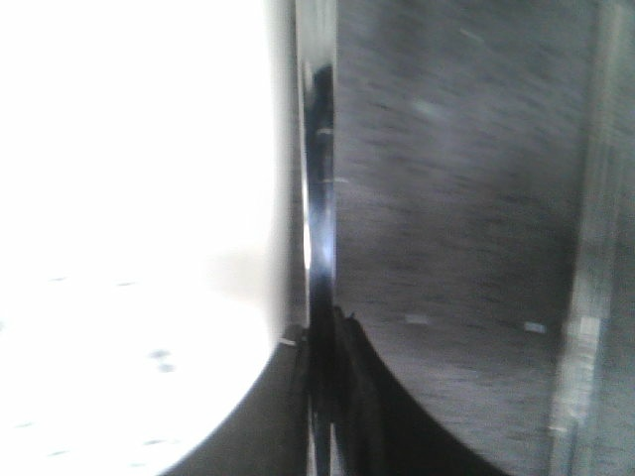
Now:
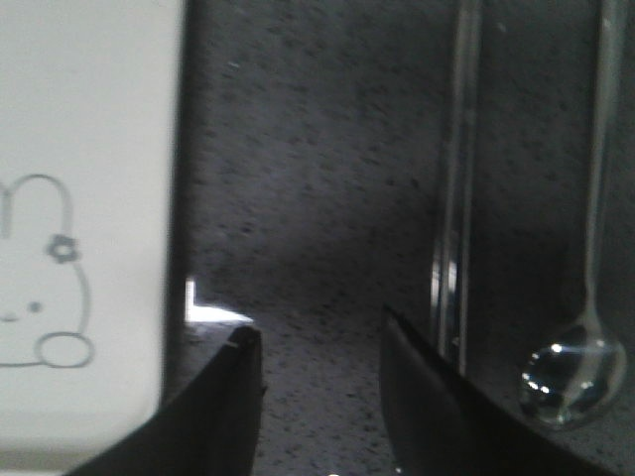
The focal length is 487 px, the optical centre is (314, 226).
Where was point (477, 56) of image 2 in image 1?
out of view
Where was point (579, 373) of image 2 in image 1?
out of view
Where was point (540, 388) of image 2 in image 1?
out of view
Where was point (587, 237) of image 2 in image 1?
out of view
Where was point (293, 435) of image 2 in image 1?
out of view
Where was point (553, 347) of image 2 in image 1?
out of view
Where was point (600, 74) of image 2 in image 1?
out of view
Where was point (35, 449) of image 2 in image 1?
out of view
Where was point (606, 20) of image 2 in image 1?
out of view
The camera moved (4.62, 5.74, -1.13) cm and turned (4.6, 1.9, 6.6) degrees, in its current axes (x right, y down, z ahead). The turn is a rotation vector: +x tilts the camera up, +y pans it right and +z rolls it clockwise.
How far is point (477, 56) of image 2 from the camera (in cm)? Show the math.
Same point in image 1: out of view, so can't triangulate
Depth ≈ 17.9 cm
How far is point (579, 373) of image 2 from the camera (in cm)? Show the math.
Same point in image 1: out of view, so can't triangulate
Depth ≈ 18.4 cm
